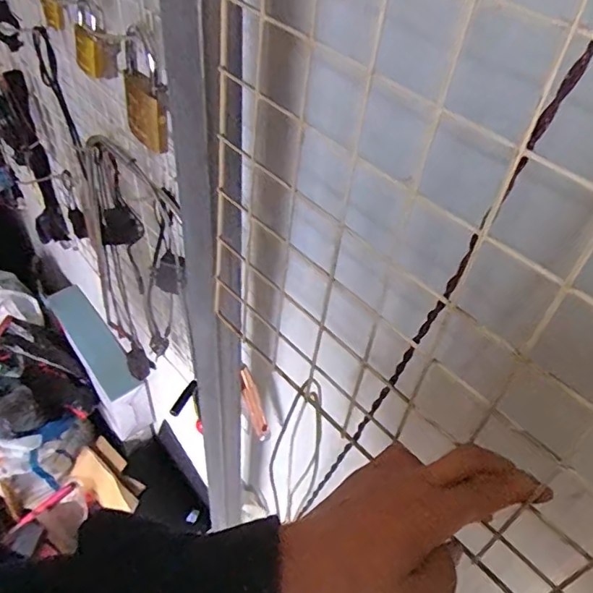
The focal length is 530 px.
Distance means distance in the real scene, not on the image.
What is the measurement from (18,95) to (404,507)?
3.135 feet

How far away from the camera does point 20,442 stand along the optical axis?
119.0cm

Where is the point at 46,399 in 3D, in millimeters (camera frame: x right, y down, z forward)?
(-604, 249, 1272)

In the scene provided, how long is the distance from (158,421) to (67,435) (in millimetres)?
219

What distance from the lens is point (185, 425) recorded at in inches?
52.11

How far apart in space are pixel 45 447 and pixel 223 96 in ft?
3.683

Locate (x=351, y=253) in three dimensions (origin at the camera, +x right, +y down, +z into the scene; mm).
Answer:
(50, -39, 478)

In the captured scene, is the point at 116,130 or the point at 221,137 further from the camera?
the point at 116,130

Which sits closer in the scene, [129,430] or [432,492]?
[432,492]

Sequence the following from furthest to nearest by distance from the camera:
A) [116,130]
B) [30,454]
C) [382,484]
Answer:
[30,454]
[116,130]
[382,484]

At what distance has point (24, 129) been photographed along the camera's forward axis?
1.040m

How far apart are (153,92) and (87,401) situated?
0.992 meters

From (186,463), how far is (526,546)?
1060 mm

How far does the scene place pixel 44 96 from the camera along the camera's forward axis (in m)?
0.841

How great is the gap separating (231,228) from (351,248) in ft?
0.357

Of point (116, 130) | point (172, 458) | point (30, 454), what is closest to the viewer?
point (116, 130)

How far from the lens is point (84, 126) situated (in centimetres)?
77.8

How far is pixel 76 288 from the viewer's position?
4.589ft

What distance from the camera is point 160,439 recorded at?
4.402ft

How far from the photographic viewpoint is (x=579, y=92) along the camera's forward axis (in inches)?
10.27

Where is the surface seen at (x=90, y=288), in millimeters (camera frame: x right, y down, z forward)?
(-642, -26, 1640)

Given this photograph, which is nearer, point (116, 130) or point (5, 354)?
point (116, 130)

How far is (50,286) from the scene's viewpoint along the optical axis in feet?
5.298
